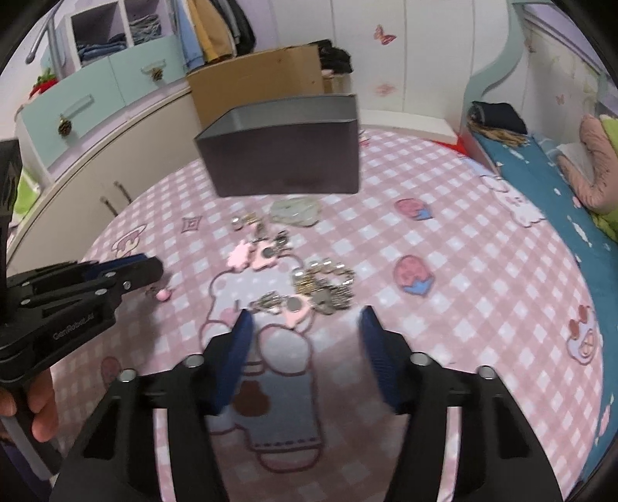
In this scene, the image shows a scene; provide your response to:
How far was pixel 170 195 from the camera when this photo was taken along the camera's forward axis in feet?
0.83

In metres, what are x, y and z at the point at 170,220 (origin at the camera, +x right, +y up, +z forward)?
(-0.140, 0.038, 0.219)

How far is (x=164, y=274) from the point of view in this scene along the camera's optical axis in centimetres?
17.3

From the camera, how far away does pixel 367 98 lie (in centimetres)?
117.5

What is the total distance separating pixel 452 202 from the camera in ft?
0.59

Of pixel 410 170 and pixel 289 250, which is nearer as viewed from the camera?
pixel 289 250

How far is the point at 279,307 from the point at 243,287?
3.0 cm

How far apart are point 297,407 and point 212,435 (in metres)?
0.05

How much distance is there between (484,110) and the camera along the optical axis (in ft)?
2.56

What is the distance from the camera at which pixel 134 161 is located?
1.945ft

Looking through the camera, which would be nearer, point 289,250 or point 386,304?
point 386,304

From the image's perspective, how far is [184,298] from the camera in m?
0.16

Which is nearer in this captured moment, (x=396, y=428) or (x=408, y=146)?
(x=396, y=428)

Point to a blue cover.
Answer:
(560,193)

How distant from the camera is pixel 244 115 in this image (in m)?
0.24

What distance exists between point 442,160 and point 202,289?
0.904 feet

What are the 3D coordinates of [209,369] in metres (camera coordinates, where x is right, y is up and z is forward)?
(-0.034, -0.041, 0.074)

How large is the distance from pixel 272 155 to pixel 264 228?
0.201 ft
